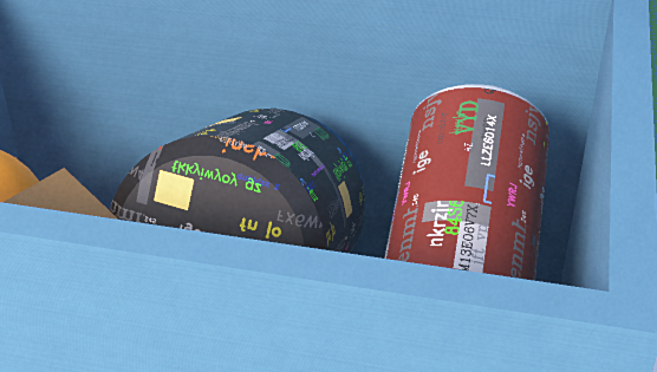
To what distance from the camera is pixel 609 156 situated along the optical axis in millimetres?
309

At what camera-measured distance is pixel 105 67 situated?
1.535ft

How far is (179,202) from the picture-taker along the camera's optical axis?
351 mm

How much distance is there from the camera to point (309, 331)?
0.270 meters

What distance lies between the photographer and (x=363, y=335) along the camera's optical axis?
0.266 m

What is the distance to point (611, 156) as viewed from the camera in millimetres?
302

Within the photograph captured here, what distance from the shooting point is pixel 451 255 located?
1.102 ft

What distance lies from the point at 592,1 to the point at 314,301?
199 millimetres

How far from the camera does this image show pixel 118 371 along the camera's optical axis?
0.979ft

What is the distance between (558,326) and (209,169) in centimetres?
14.3

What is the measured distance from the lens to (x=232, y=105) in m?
0.464

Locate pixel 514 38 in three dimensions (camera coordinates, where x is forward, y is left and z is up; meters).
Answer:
(0.414, -0.075, 0.060)

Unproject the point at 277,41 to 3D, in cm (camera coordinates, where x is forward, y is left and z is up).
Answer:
(43.9, 2.2, 6.3)

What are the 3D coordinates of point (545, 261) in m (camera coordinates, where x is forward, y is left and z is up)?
(0.477, -0.101, -0.035)

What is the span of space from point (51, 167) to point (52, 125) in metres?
0.027
